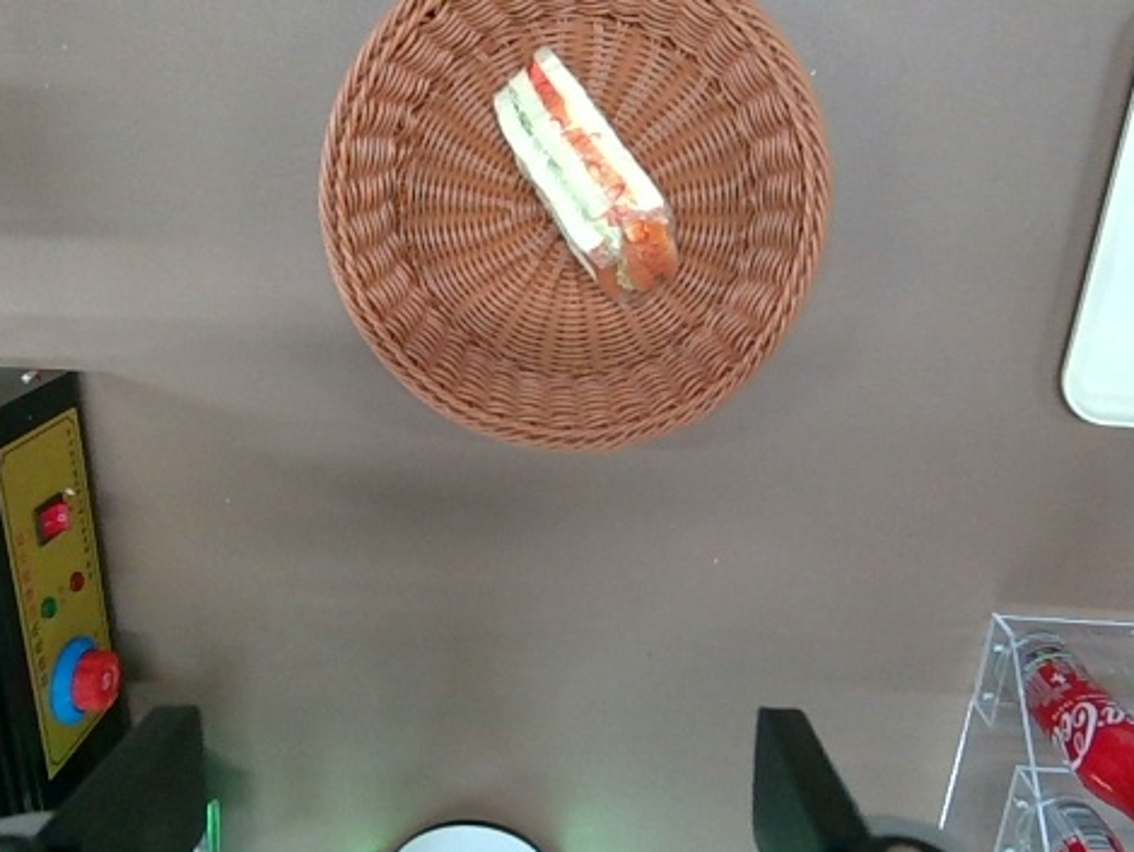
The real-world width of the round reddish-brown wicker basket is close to 11.5 inches.
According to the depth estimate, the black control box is 22.8 inches from the camera.
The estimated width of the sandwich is 2.0 inches.
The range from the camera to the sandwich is 19.0 inches.
